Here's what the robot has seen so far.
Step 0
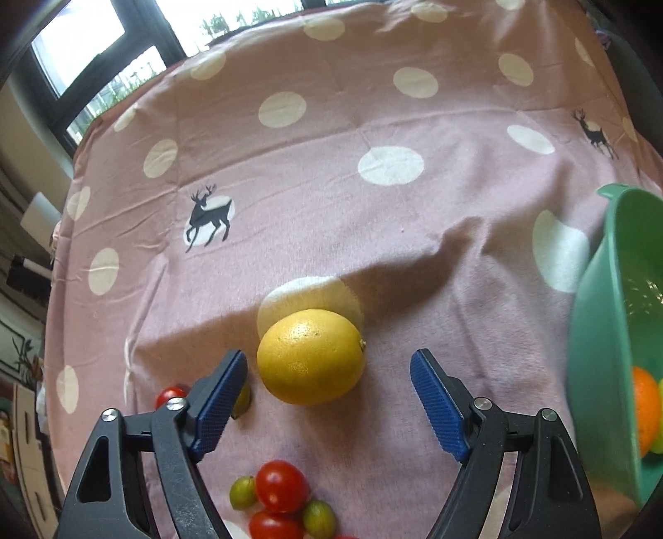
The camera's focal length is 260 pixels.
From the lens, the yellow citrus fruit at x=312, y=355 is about 115 mm away.
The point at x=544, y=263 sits 130 mm from the camera.
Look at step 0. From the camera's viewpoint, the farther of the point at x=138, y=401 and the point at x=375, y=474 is the point at x=138, y=401.
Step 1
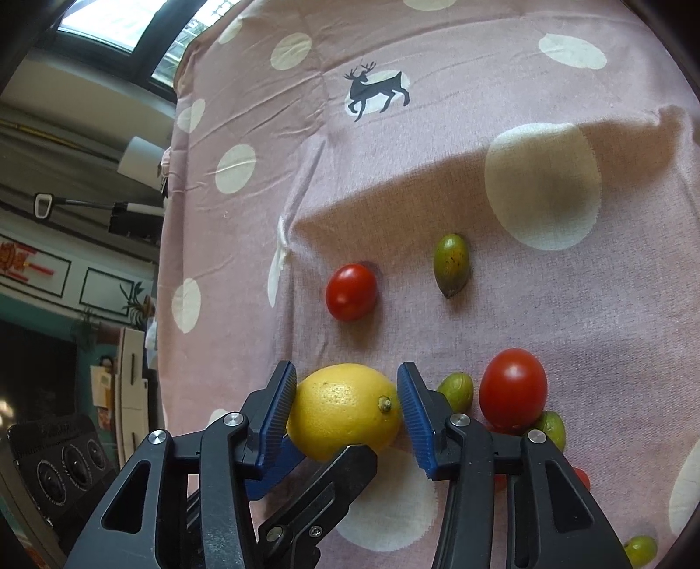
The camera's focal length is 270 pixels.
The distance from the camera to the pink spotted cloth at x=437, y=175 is 121 mm.
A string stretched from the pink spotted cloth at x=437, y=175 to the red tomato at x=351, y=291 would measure 77 mm.
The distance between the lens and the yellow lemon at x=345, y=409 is 108 mm.
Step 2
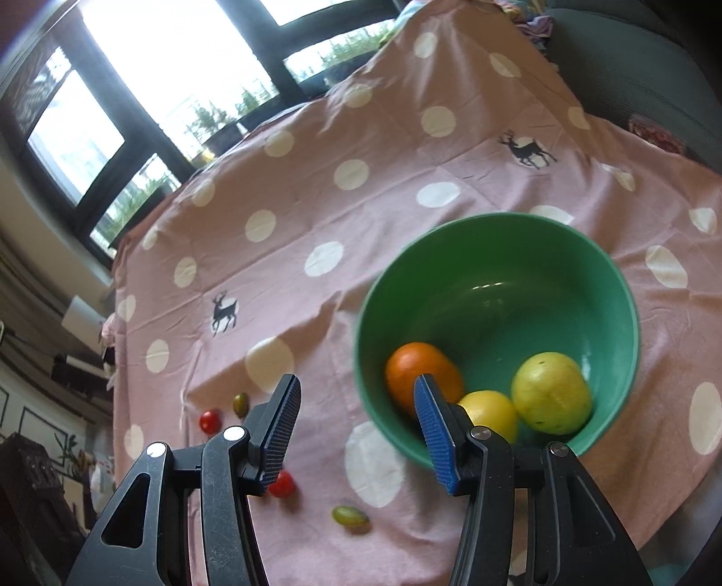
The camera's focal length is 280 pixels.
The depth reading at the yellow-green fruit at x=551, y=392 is 134 mm.
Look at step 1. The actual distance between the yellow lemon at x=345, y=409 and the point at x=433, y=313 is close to 66 mm.
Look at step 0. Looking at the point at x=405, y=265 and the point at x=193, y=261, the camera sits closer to the point at x=405, y=265.
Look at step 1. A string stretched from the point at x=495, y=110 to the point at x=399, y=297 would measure 136 mm.
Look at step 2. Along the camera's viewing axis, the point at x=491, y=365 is 213 mm out.
